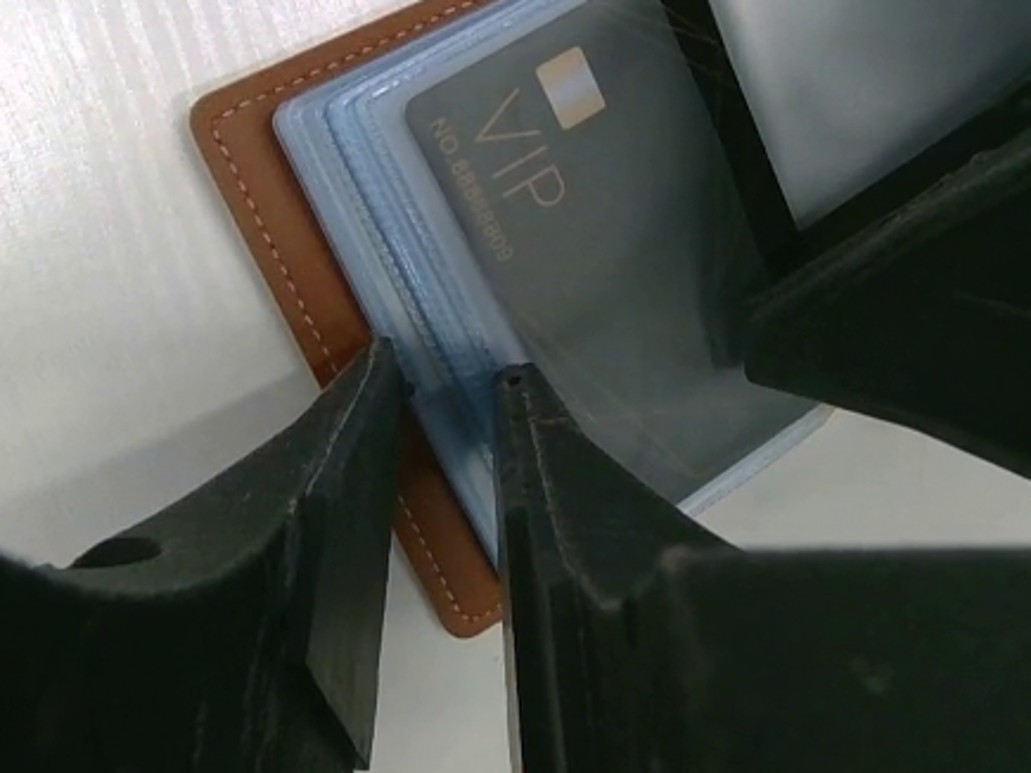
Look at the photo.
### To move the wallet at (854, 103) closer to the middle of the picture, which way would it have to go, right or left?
left

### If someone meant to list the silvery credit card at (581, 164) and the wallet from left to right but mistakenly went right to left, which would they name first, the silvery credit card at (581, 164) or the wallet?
the wallet

